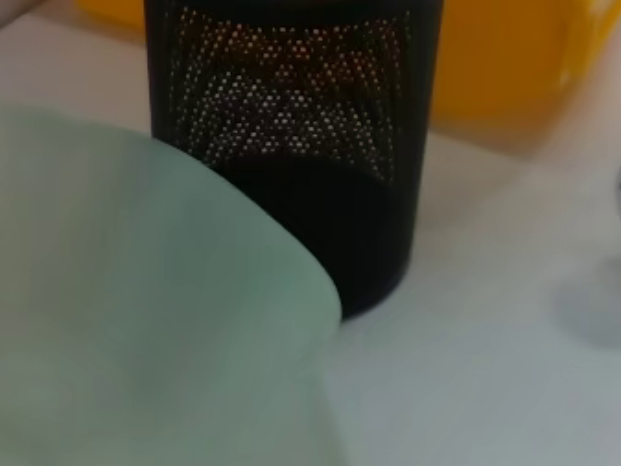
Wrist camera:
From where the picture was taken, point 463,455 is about 28.8 centimetres away.
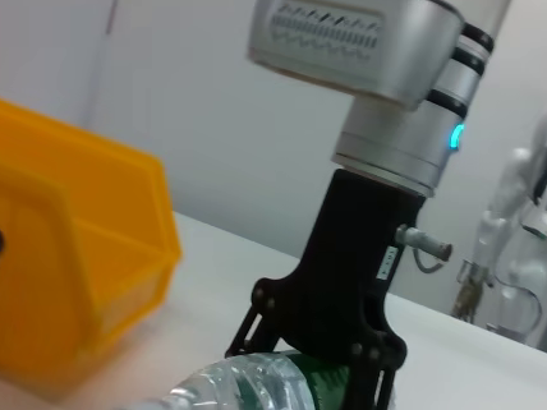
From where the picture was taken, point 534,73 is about 269.3 centimetres away.
